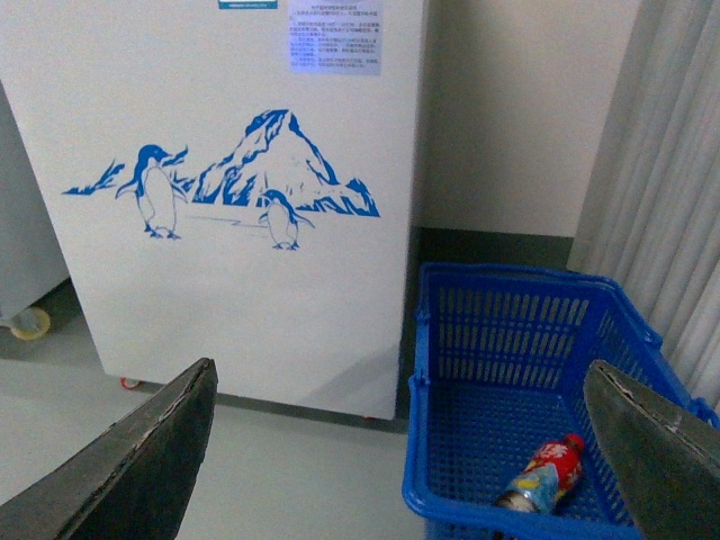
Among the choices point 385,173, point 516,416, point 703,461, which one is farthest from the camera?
point 516,416

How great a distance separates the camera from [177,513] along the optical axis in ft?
0.272

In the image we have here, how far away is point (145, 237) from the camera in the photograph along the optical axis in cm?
62.7

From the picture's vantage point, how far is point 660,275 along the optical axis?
2.210 feet

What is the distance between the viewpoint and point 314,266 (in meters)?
0.607

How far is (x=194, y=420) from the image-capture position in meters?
0.087

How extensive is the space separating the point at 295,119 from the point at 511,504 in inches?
21.43

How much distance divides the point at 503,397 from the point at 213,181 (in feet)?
1.991

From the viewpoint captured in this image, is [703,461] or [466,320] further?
[466,320]

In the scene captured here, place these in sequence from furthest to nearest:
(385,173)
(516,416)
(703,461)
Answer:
(516,416), (385,173), (703,461)

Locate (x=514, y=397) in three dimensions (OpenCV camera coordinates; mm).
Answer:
(278, 220, 804)

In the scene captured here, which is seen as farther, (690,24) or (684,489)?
(690,24)

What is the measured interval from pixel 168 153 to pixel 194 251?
136mm

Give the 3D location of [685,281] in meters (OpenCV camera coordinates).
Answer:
(0.450, 0.009, 0.614)

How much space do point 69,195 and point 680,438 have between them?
0.721 metres

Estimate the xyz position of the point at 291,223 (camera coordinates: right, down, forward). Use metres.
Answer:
(-0.089, -0.067, 0.581)

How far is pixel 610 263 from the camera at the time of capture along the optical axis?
84.3 centimetres

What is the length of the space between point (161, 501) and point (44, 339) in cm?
109.0

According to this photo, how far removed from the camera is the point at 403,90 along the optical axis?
1.601 ft

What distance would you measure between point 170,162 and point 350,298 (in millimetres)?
294

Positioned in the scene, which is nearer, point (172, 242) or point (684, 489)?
point (684, 489)

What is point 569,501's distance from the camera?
639 mm

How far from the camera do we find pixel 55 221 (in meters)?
0.638
